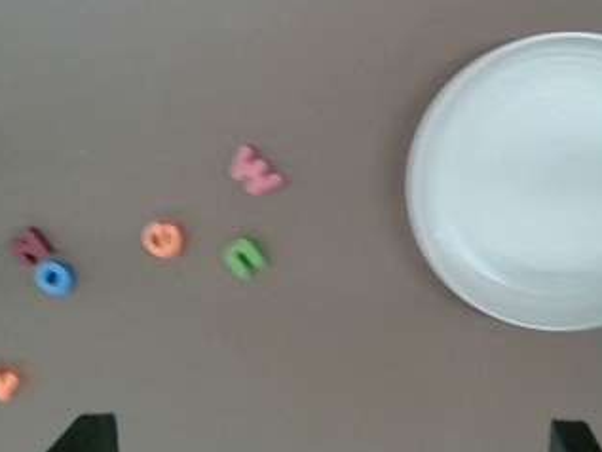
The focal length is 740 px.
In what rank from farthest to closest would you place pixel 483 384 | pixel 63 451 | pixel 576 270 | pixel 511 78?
pixel 483 384
pixel 576 270
pixel 511 78
pixel 63 451

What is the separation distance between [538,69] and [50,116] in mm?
335

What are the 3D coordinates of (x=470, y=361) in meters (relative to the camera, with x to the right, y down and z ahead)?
(0.123, 0.098, 0.530)

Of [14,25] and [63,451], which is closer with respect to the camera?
[63,451]

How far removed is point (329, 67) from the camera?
19.02 inches

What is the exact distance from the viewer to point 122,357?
0.582 meters

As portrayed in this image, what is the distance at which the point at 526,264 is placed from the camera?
493mm

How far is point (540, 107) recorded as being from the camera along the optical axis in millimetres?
458

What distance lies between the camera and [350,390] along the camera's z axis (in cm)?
55.5

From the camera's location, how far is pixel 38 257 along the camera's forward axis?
1.848 feet

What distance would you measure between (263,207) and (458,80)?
16.5cm

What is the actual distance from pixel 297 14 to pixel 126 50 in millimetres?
120

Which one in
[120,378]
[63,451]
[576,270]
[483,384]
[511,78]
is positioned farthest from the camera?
[120,378]

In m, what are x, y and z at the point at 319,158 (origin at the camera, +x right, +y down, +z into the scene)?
(0.014, -0.047, 0.504)

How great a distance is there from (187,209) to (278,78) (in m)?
0.116

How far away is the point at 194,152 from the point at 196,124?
0.80 inches

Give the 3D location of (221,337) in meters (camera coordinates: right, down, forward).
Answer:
(-0.057, 0.081, 0.561)

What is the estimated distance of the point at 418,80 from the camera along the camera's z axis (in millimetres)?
474

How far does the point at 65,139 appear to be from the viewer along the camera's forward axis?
53.4cm

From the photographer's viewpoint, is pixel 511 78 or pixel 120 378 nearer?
pixel 511 78

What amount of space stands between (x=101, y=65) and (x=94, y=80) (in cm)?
1.2

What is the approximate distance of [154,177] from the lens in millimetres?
531
